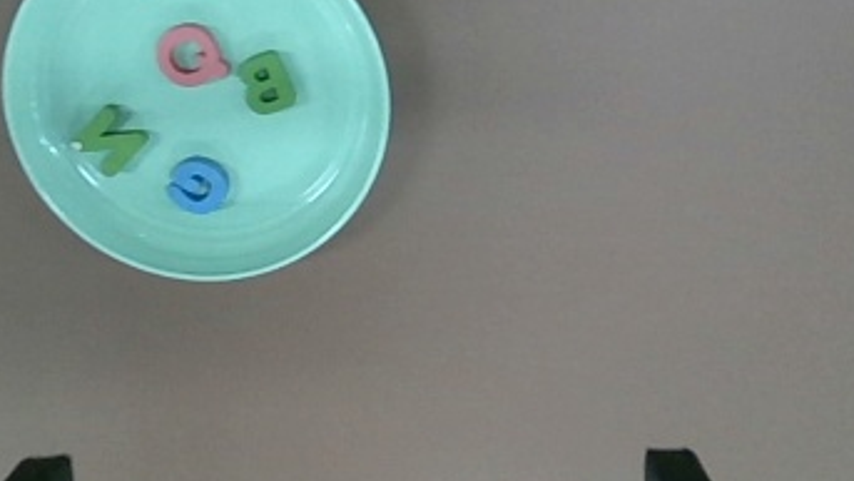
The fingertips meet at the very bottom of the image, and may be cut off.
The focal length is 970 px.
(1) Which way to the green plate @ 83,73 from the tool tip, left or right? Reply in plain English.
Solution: Relative to the end effector, the green plate @ 83,73 falls on the left.
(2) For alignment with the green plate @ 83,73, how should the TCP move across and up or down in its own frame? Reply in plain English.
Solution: To line the gripper up with the green plate @ 83,73 in its own frame, it should move 0.167 meters to the left and 0.042 meters up.
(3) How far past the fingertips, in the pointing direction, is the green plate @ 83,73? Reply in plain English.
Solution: Along the tool axis, the green plate @ 83,73 sits beyond the tool tip by 0.357 meters.
